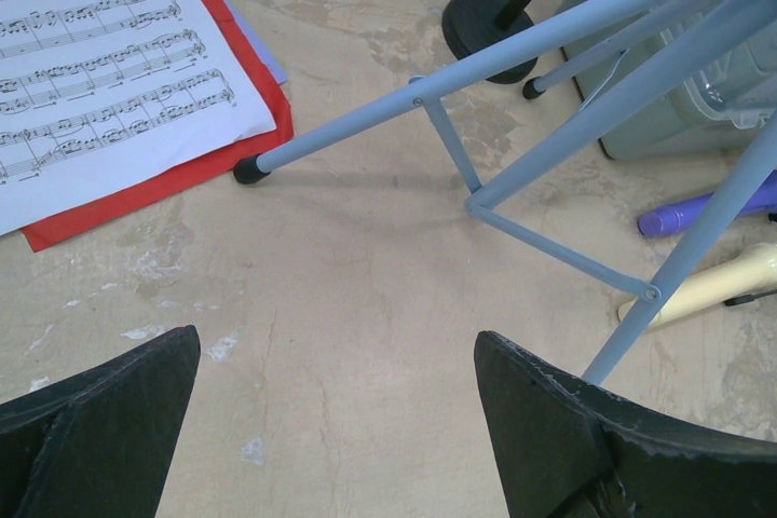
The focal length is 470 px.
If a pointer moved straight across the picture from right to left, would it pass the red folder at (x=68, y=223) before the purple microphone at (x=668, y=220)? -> no
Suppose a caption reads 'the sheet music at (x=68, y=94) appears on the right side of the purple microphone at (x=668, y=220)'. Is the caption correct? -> no
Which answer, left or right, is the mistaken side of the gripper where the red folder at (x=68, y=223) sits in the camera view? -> right
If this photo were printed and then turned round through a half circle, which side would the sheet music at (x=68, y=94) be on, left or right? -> right
